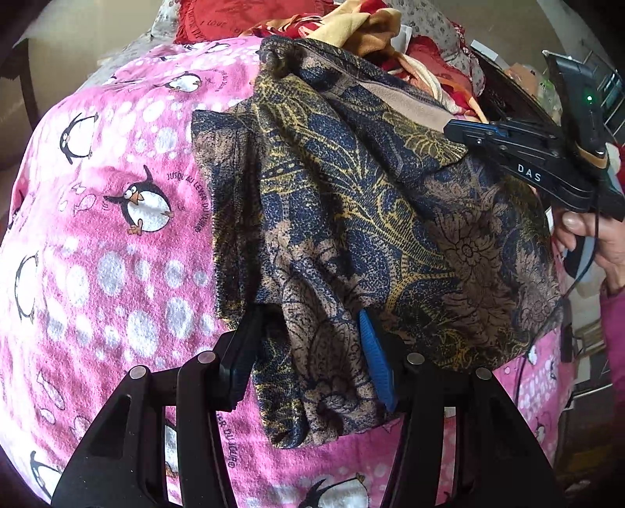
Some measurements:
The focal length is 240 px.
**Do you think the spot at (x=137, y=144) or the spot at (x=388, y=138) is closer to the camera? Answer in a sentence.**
The spot at (x=137, y=144) sits closer.

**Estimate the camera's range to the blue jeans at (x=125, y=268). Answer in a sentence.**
No blue jeans in view, so I can't say.

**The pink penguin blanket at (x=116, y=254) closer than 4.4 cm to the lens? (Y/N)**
N.

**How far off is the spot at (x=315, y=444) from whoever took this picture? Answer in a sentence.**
That's 9.3 cm.

